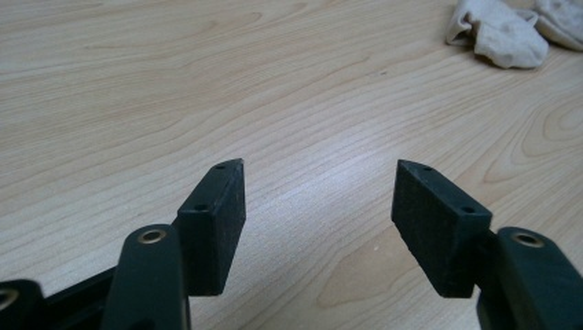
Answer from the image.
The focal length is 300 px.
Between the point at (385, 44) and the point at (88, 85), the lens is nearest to the point at (88, 85).
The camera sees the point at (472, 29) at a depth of 26 centimeters.
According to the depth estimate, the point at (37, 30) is 21 centimeters from the camera.
